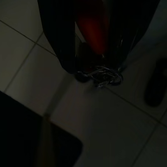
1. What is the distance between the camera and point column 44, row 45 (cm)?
Roughly 66.2 centimeters
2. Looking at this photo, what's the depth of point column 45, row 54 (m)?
Roughly 0.657 meters
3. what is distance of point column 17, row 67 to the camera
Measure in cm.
Roughly 66.6 centimeters
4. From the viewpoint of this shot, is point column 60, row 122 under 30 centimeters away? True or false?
False
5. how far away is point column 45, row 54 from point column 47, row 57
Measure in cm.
Roughly 1.5 centimeters
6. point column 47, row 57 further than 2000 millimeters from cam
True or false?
False
